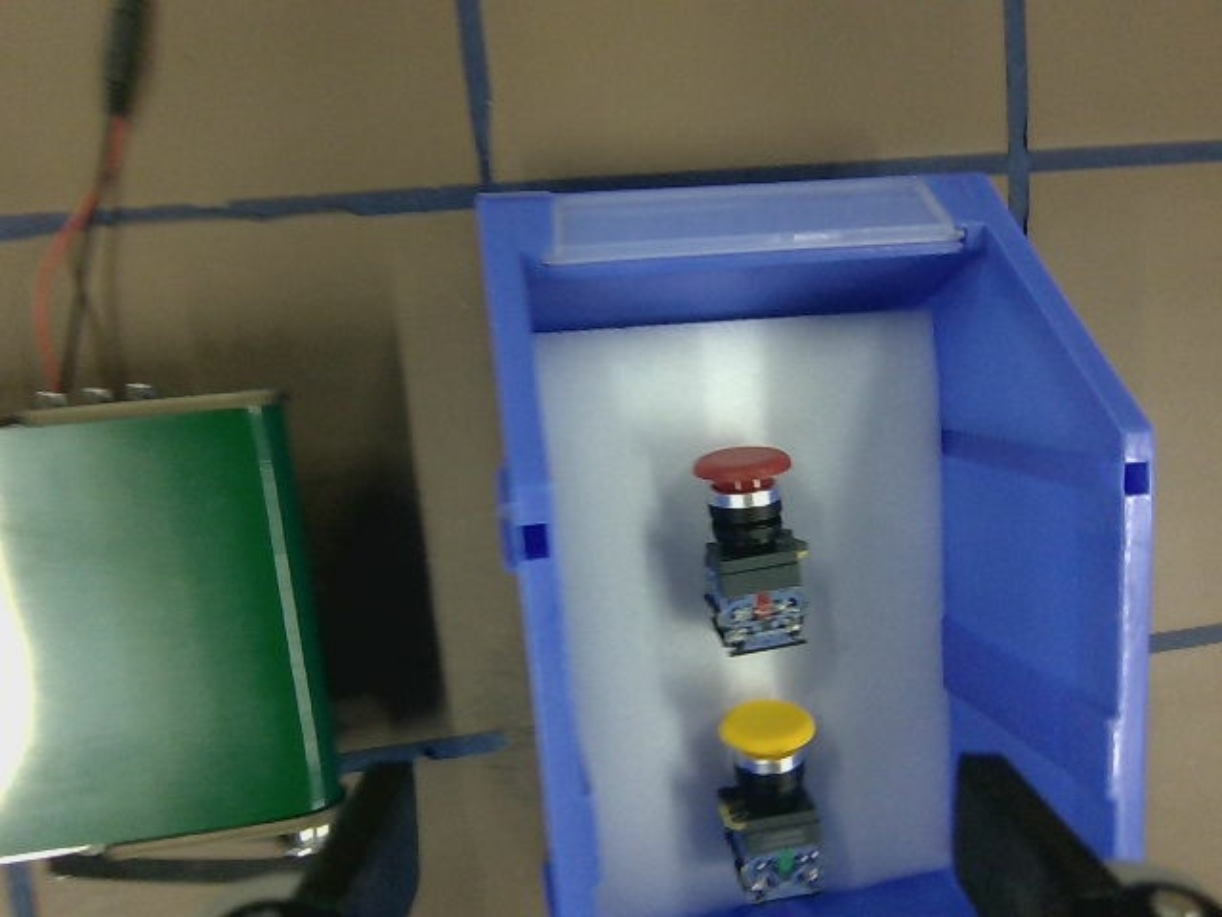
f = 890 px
1. If fog creeps into the image from the bottom edge, which of the red-capped button near (745,469) or the yellow-capped button near (766,730) is swallowed first?
The yellow-capped button
2. Viewing this photo on a small screen that starts at the top and scrolls down, which of the yellow-capped button near (766,730) or the red-capped button near (745,469) comes into view first?
The red-capped button
